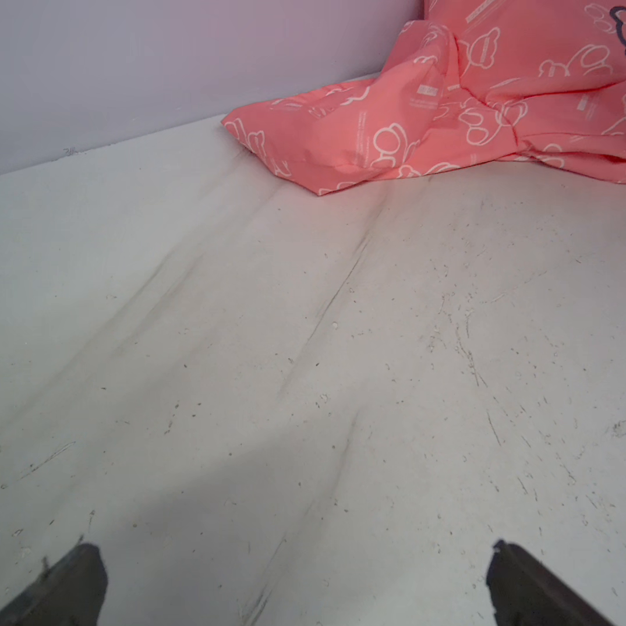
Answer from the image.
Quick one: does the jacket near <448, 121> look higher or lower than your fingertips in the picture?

Higher

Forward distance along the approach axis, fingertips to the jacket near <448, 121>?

0.395 m

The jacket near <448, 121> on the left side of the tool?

No

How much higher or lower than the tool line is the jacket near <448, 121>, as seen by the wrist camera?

Up: 0.098 m

